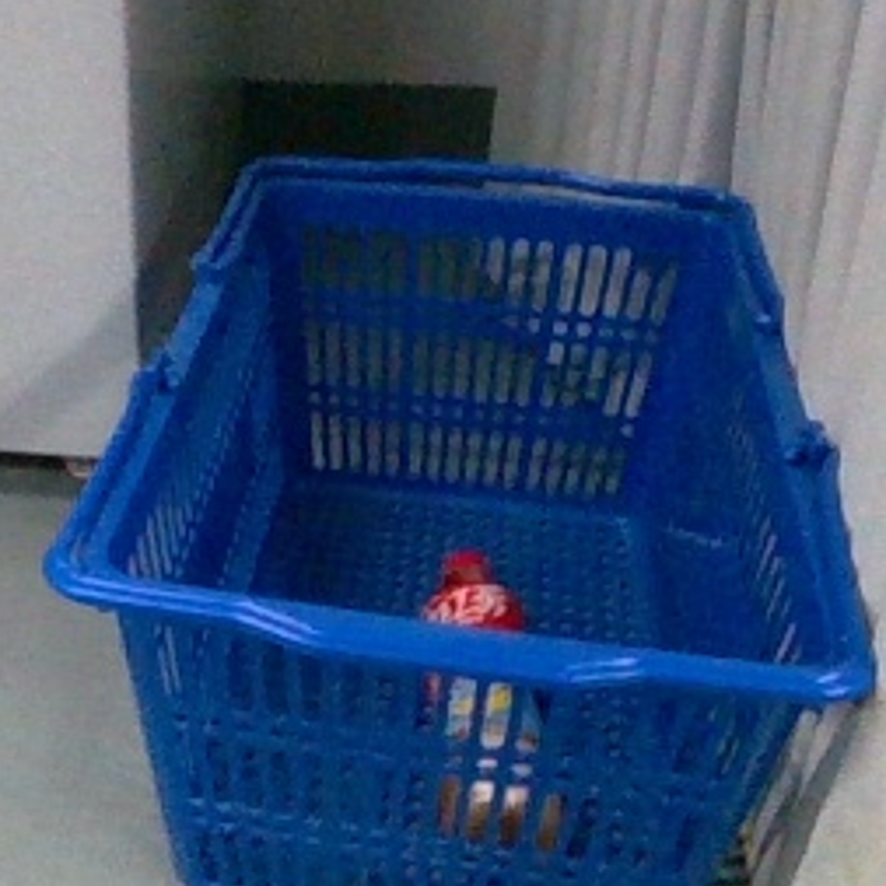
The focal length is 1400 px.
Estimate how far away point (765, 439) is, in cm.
65.9
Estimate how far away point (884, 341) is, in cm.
54.7
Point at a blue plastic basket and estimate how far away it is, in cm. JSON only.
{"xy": [425, 362], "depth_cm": 90.5}
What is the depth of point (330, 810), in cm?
65.4
